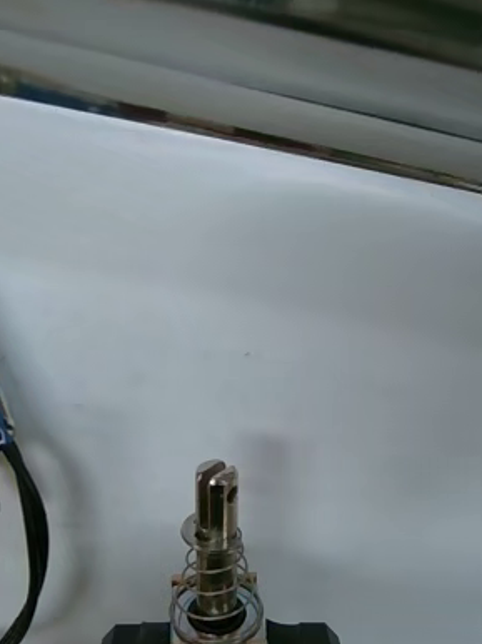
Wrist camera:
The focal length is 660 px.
Query: How much distance separates the camera from the spot at pixel <135, 219>? In centimeters, please.
Result: 9.9 cm
Query: How much distance separates the camera from the spot at pixel <100, 377>? In centimeters, please.
Result: 10.6 cm
Query: How much distance separates the camera from the spot at pixel <316, 45>? In centimeters, please.
Result: 6.7 cm
Query: How much distance separates the camera from the spot at pixel <222, 140>? In centimeters, please.
Result: 9.6 cm
